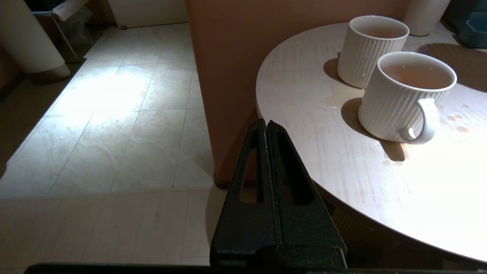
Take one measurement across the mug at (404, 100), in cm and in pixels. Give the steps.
Physical size: about 12.5 cm
Edges: (387, 140), (424, 54)
Size in pixels = sqrt((424 - 387)^2 + (140 - 54)^2) = 94 px
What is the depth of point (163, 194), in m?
1.193
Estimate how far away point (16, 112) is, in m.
1.684
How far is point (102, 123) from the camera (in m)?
1.563
